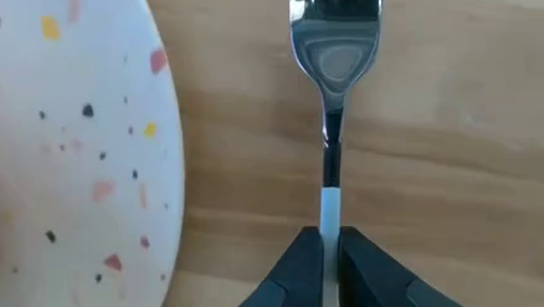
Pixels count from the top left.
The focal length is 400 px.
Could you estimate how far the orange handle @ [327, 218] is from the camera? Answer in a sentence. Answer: The scene depth at the orange handle @ [327, 218] is 10.2 cm.
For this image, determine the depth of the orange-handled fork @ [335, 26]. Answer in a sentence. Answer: The orange-handled fork @ [335, 26] appears at a camera distance of 9.9 cm.
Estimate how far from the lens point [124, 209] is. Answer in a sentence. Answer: Point [124, 209] appears at a camera distance of 11.8 cm.
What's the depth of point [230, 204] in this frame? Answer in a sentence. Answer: The scene depth at point [230, 204] is 11.8 cm.
